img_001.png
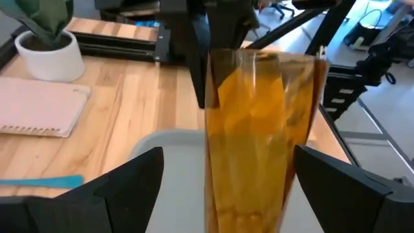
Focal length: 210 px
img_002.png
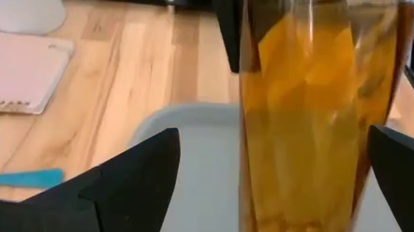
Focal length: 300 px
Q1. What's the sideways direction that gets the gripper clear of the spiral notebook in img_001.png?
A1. right

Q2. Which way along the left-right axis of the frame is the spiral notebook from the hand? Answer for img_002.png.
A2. left

